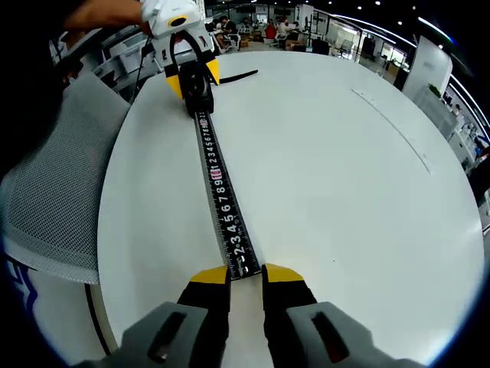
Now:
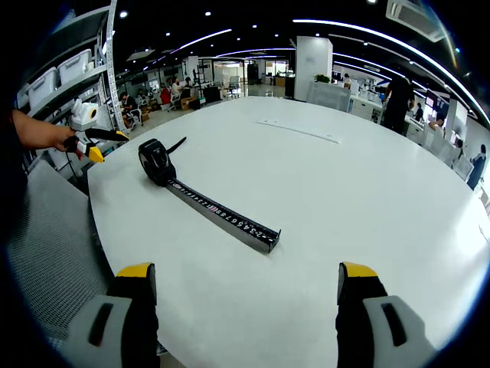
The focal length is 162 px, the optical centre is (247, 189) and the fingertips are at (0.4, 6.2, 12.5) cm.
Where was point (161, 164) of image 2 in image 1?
[195, 92]
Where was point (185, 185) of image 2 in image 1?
[212, 126]
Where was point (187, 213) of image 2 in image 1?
[192, 162]
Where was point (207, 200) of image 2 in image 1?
[219, 158]
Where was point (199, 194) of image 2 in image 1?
[217, 145]
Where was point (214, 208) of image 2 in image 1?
[218, 175]
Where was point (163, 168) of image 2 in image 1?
[198, 97]
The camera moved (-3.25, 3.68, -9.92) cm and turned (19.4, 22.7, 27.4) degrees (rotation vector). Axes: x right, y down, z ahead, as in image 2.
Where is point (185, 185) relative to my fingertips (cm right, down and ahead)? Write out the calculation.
Same point in image 1: (212, 126)
Lens distortion: small
Corrected for the turn = (212, 126) rotated by (-19.4, -22.7, -27.4) degrees = (123, 219)
Parallax in x = 123 - 185 = -62 px
Pixels from centre = 123 - 247 = -124 px
Depth = (focal length * move right - pixels from centre * move ahead) / parallax = (162 * (-3.25) - (-124) * (-9.92)) / (-62) = (-526.5 - 1230.08) / (-62) = -1756.58 / (-62) = 28.3 cm
Right of the camera ≈ -11.5 cm
Down from the camera ≈ -0.7 cm
Offset = (right, down, depth) - fingertips = (-11.5, -0.7, 28.3) - (0.4, 6.2, 12.5) = (-11.9, -6.9, 15.8) cm
Between the fingers? no
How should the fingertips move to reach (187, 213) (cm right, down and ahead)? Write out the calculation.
Same point in image 1: (192, 162)
Lens distortion: small
Corrected for the turn = (192, 162) rotated by (-19.4, -22.7, -27.4) degrees = (108, 273)
Parallax in x = 108 - 187 = -79 px
Pixels from centre = 108 - 247 = -139 px
Depth = (focal length * move right - pixels from centre * move ahead) / parallax = (162 * (-3.25) - (-139) * (-9.92)) / (-79) = (-526.5 - 1378.88) / (-79) = -1905.38 / (-79) = 24.1 cm
Right of the camera ≈ -9.5 cm
Down from the camera ≈ 3.8 cm
Offset = (right, down, depth) - fingertips = (-9.5, 3.8, 24.1) - (0.4, 6.2, 12.5) = (-9.9, -2.4, 11.6) cm
Between the fingers? no
